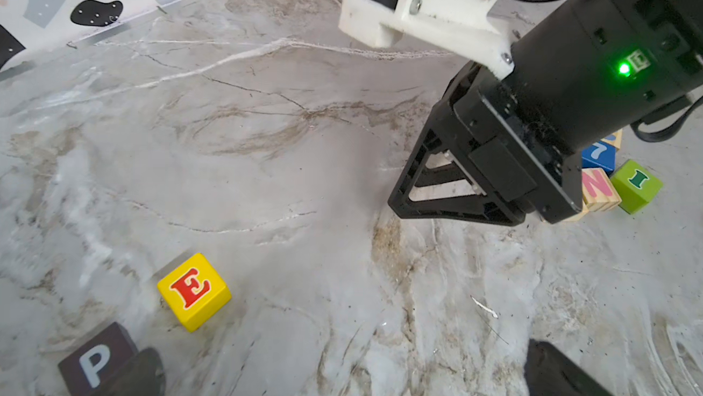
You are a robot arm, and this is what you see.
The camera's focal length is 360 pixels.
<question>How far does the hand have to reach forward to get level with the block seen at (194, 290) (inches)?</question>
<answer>3.5 in</answer>
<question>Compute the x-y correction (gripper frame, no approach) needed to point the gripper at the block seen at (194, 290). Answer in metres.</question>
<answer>left 0.087 m / down 0.067 m</answer>
